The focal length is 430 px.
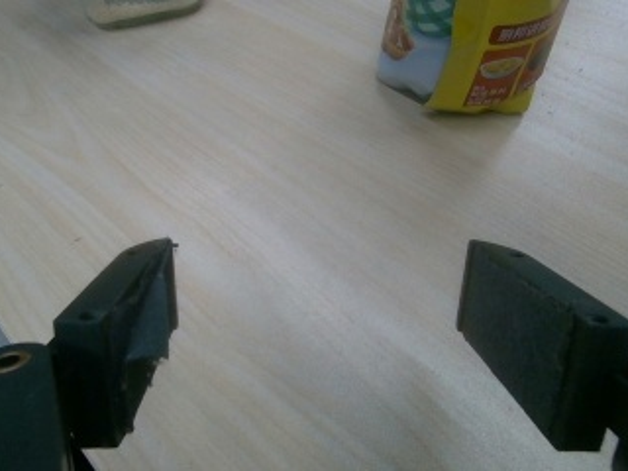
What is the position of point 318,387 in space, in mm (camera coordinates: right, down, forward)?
(1, 45, 128)

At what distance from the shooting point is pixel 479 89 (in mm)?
166

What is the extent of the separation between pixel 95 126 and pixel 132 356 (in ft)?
0.531

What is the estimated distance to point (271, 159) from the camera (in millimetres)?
178

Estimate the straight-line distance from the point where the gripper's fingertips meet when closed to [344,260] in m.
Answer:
0.040

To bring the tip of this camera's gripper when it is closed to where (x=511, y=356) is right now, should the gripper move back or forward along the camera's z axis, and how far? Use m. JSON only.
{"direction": "back", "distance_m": 0.028}

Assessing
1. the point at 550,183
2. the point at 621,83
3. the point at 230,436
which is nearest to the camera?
the point at 230,436

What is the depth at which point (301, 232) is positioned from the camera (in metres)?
0.158

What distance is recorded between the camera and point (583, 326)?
67mm

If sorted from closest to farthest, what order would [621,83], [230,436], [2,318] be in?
[230,436] → [2,318] → [621,83]

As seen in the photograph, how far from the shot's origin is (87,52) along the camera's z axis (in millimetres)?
227

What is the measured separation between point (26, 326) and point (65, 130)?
99mm

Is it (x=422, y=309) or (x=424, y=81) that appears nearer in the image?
(x=422, y=309)

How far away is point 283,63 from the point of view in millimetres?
212

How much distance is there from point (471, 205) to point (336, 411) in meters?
0.089

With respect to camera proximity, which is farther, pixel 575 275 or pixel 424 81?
pixel 424 81

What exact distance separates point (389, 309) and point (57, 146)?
0.164m

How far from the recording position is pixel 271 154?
0.179 metres

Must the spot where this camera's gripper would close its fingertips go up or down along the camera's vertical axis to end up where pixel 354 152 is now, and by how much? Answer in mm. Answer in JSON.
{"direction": "up", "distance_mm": 41}

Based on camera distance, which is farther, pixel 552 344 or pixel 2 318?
pixel 2 318

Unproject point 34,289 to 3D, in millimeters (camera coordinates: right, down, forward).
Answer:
(-103, 20, 148)

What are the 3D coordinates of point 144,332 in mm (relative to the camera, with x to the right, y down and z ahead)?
(-31, 18, 75)

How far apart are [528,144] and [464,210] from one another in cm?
4.5

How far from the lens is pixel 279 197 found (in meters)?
0.167

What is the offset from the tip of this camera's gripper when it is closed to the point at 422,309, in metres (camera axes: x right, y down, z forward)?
(0.036, 0.017, 0.028)

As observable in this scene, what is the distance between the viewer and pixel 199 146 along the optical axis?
183 mm

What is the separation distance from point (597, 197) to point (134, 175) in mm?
179
